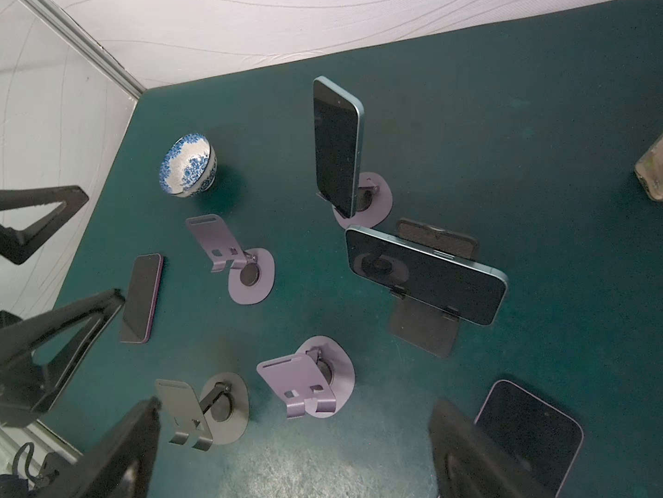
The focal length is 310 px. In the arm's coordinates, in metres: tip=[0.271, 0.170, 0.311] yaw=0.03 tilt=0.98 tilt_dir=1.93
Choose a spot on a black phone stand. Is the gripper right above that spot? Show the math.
Black phone stand: at (424, 325)
Spot straight below the gripper: (410, 402)
Offset right in the image: about 0.028 m
Offset up in the image: about 0.073 m
Image right, in the arm's axes = (cos(yaw), sin(yaw)) = (cos(0.03), sin(0.03)) = (1.000, 0.030)
Image up, in the arm's axes = (-sin(yaw), cos(yaw)) = (-0.030, 1.000)
Move = offset right * image right + offset up * image up = 0.028 * (1.000, 0.030) + 0.073 * (-0.030, 1.000) = (0.026, 0.074) m
Target = tip + move = (0.271, 0.170) + (0.026, 0.074) = (0.297, 0.244) m
Length of the move = sqrt(0.026^2 + 0.074^2) = 0.078 m
Lined up (within 0.02 m)? 0.078 >= 0.02, so no
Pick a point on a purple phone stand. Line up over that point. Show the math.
Purple phone stand: at (260, 277)
Spot straight below the gripper: (410, 402)
Offset right in the image: about -0.188 m
Offset up in the image: about 0.160 m
Image right, in the arm's axes = (cos(yaw), sin(yaw)) = (cos(0.03), sin(0.03)) = (1.000, 0.030)
Image up, in the arm's axes = (-sin(yaw), cos(yaw)) = (-0.030, 1.000)
Move = offset right * image right + offset up * image up = -0.188 * (1.000, 0.030) + 0.160 * (-0.030, 1.000) = (-0.193, 0.154) m
Target = tip + move = (0.271, 0.170) + (-0.193, 0.154) = (0.078, 0.324) m
Length of the move = sqrt((-0.193)^2 + 0.154^2) = 0.247 m
Lined up to begin with (within 0.02 m)? 0.247 >= 0.02, so no
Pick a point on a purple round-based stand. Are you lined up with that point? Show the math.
Purple round-based stand: at (368, 217)
Spot straight below the gripper: (410, 402)
Offset right in the image: about -0.020 m
Offset up in the image: about 0.215 m
Image right, in the arm's axes = (cos(yaw), sin(yaw)) = (cos(0.03), sin(0.03)) = (1.000, 0.030)
Image up, in the arm's axes = (-sin(yaw), cos(yaw)) = (-0.030, 1.000)
Move = offset right * image right + offset up * image up = -0.020 * (1.000, 0.030) + 0.215 * (-0.030, 1.000) = (-0.026, 0.214) m
Target = tip + move = (0.271, 0.170) + (-0.026, 0.214) = (0.245, 0.384) m
Length of the move = sqrt((-0.026)^2 + 0.214^2) = 0.216 m
Lined up (within 0.02 m)? 0.216 >= 0.02, so no
